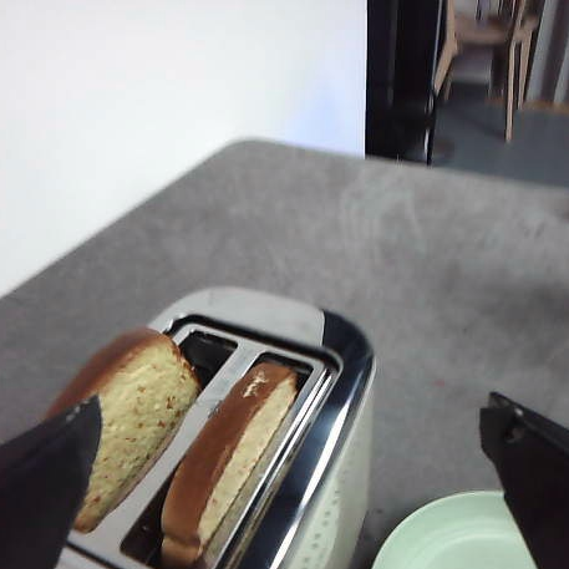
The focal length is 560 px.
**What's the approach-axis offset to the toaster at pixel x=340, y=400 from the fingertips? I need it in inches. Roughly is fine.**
7 inches

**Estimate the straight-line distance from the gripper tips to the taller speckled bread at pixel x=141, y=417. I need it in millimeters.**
203 millimeters

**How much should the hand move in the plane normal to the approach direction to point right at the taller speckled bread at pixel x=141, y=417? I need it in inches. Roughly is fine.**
3 inches to the left, 4 inches down

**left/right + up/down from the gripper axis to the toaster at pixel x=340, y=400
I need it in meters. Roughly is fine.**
0.03 meters to the right, 0.09 meters down

